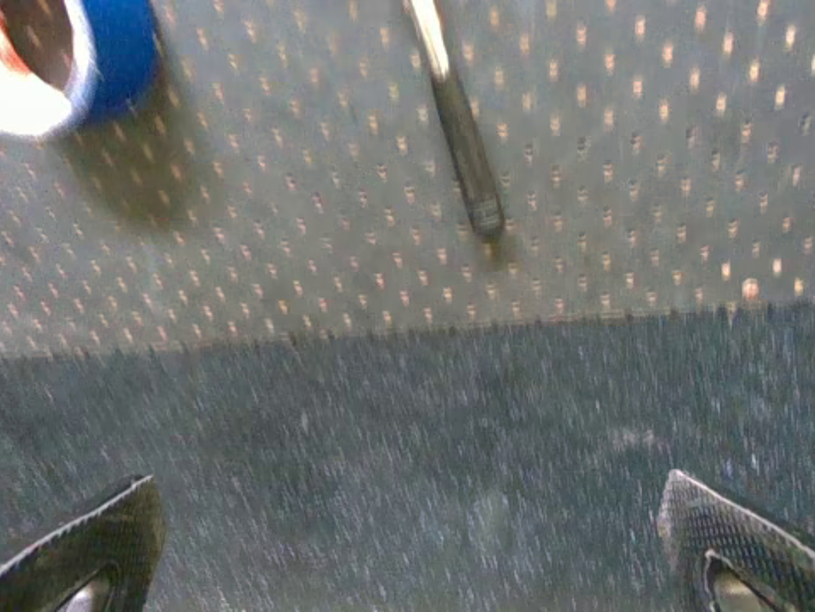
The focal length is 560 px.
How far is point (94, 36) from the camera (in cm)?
23.2
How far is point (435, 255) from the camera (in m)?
0.321
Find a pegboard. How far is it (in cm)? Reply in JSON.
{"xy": [722, 133], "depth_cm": 26.7}
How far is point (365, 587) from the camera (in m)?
0.223
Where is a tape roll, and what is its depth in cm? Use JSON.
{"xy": [43, 65], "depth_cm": 28.9}
